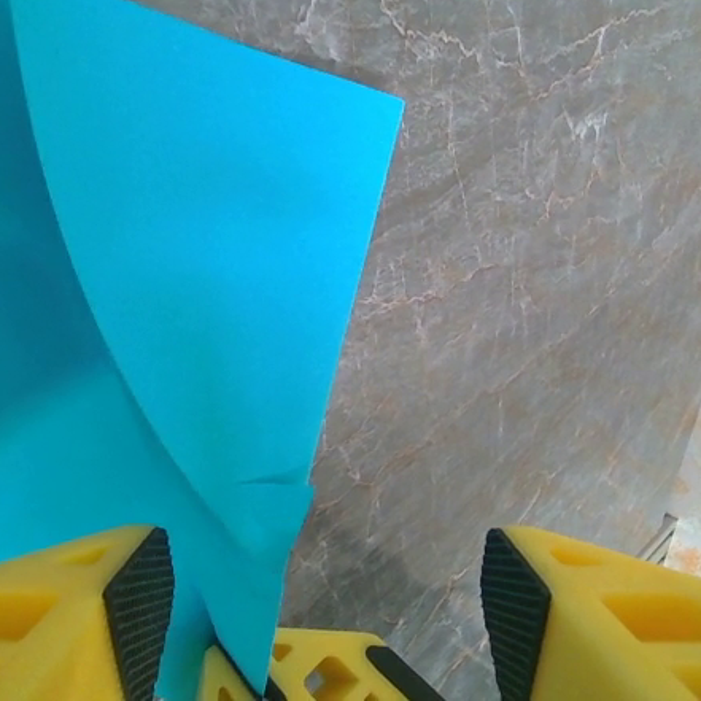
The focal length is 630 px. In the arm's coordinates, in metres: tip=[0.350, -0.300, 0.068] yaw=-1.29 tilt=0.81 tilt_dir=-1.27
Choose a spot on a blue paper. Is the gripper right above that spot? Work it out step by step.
Blue paper: at (154, 188)
Where the gripper would land: (142, 420)
Offset right in the image ≈ 0.009 m
Offset up in the image ≈ 0.045 m
Image right, in the arm's axes = (cos(yaw), sin(yaw)) = (cos(-1.29), sin(-1.29)) = (0.277, -0.961)
Image up, in the arm's axes = (-sin(yaw), cos(yaw)) = (0.961, 0.277)
Move = offset right * image right + offset up * image up = 0.009 * (0.277, -0.961) + 0.045 * (0.961, 0.277) = (0.046, 0.004) m
New position = tip + move = (0.350, -0.300) + (0.046, 0.004) = (0.396, -0.296) m
Length of the move = sqrt(0.046^2 + 0.004^2) = 0.046 m
Lined up (within 0.02 m)? 0.046 >= 0.02, so no
